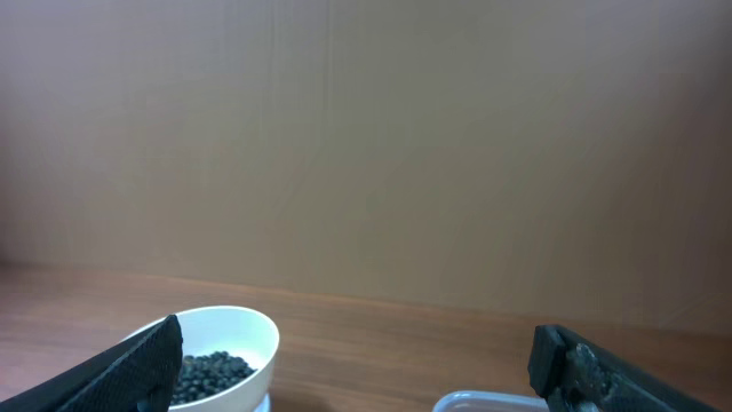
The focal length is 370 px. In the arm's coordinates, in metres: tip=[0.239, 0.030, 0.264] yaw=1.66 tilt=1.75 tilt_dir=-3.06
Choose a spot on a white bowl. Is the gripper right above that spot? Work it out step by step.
White bowl: pixel (235, 330)
Going straight down, the gripper lands: below the picture
Offset right in the picture ≈ -0.157 m
Offset up in the picture ≈ 0.316 m
Picture right, in the arm's axes = (cos(yaw), sin(yaw)) = (cos(1.66), sin(1.66)) = (-0.089, 0.996)
Picture up, in the arm's axes = (-sin(yaw), cos(yaw)) = (-0.996, -0.089)
Move = offset right * picture right + offset up * picture up = -0.157 * (-0.089, 0.996) + 0.316 * (-0.996, -0.089) = (-0.301, -0.184) m
New position = tip + move = (0.239, 0.030) + (-0.301, -0.184) = (-0.062, -0.154) m
Distance to move = sqrt((-0.301)^2 + (-0.184)^2) = 0.353 m
Lined up (within 0.02 m)? 0.353 >= 0.02, so no
